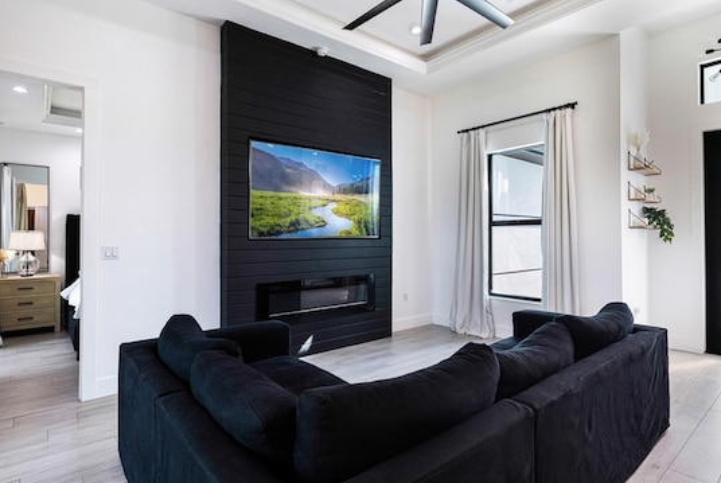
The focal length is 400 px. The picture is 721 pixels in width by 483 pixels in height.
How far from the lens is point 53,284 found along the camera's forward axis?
17.4 ft

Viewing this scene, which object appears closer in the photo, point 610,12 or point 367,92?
point 610,12

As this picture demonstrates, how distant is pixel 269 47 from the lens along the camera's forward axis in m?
3.91

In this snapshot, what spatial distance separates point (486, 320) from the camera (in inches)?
193

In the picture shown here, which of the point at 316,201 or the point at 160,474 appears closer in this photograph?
the point at 160,474

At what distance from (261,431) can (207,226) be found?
2.98 metres

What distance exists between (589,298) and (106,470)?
4241mm

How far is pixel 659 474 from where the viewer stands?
2.06m

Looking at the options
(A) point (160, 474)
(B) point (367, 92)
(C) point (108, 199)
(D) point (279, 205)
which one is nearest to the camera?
(A) point (160, 474)

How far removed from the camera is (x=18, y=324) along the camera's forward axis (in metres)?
5.06

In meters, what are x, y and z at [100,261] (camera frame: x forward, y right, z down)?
(3.25, -2.07, 0.16)

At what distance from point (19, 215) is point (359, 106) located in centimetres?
487

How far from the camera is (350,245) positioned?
182 inches

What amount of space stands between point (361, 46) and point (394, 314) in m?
3.27

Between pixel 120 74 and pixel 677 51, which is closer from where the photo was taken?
pixel 120 74

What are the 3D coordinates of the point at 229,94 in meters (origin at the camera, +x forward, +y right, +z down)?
(3.68, -1.20, -1.36)

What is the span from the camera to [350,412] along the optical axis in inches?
41.1

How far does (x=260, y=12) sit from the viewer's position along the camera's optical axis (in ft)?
11.5

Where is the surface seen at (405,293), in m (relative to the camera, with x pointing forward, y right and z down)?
(5.42, 0.63, 0.72)

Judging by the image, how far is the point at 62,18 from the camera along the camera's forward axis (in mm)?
3071

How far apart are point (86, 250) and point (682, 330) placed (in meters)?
5.77

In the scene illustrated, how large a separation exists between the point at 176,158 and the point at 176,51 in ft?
3.12

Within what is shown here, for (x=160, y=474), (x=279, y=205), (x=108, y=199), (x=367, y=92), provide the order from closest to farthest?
(x=160, y=474), (x=108, y=199), (x=279, y=205), (x=367, y=92)
